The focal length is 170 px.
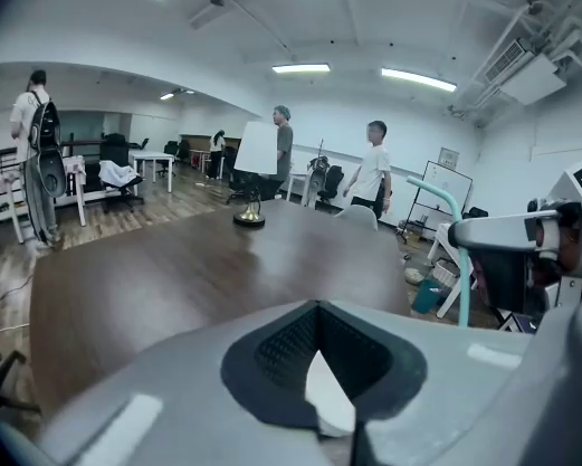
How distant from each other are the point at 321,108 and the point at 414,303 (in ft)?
13.99

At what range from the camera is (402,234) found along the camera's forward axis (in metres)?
3.02

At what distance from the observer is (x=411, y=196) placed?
3045 mm

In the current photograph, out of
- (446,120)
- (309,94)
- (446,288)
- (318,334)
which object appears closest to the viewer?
(318,334)

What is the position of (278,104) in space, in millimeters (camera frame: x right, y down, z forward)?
(-428, -3442, 3826)

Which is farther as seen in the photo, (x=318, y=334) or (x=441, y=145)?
(x=441, y=145)

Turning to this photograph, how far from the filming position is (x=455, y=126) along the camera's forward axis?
2086 millimetres

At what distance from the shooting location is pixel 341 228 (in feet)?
2.61

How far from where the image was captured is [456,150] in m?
2.24

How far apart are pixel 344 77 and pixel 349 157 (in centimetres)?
181.0

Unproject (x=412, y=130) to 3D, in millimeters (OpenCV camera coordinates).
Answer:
(2514, -2146, 2583)

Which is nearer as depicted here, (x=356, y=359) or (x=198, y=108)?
(x=356, y=359)

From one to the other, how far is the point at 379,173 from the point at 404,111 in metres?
2.47

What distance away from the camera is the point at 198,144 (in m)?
4.47

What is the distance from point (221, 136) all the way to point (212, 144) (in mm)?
318

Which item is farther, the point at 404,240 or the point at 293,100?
the point at 293,100

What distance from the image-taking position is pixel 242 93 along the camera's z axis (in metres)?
3.17

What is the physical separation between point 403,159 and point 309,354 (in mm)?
4003

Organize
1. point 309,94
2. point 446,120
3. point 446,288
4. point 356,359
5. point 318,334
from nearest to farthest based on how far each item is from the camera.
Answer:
point 356,359 → point 318,334 → point 446,288 → point 446,120 → point 309,94

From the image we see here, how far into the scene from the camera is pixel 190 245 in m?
0.46

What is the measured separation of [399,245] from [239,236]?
9.727 ft

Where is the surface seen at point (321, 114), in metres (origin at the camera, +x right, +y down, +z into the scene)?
(0.661, -2.848, 3.429)

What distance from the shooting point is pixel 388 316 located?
7.7 cm
